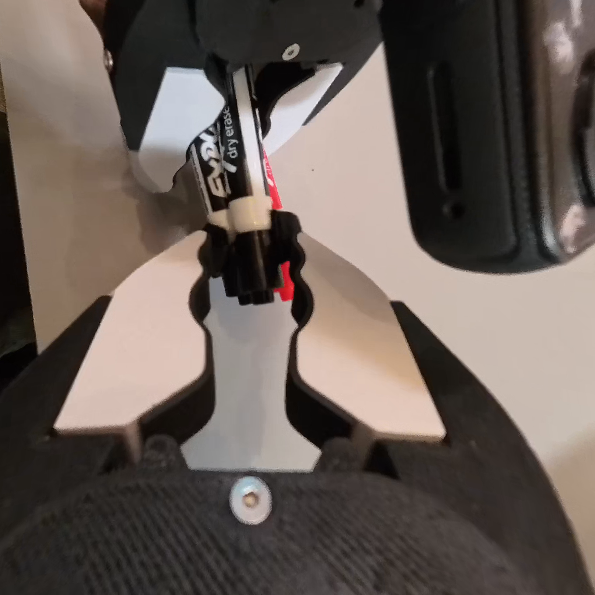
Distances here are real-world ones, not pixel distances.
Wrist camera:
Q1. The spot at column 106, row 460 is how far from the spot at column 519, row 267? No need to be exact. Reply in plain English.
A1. approx 3 inches

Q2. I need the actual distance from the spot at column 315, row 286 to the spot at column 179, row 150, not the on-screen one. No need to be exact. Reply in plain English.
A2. Approximately 3 inches.

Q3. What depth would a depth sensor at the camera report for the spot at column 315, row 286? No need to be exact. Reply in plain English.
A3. About 4 inches.

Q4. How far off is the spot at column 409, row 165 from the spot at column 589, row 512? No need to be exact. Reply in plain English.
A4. My estimate is 11 inches.

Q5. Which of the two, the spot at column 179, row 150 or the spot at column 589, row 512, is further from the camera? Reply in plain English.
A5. I'd go with the spot at column 589, row 512.

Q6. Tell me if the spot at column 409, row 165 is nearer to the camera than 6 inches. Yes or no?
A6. yes

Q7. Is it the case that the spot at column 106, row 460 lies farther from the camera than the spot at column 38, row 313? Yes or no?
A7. no

